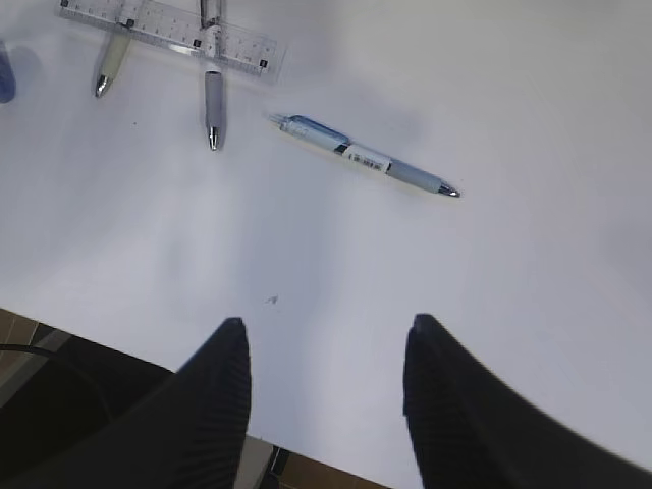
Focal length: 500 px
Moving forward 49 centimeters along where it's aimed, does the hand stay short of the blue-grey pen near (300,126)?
Nope.
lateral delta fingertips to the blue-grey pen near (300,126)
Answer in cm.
Close to 1.2 centimeters left.
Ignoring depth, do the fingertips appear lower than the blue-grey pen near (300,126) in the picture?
Yep.
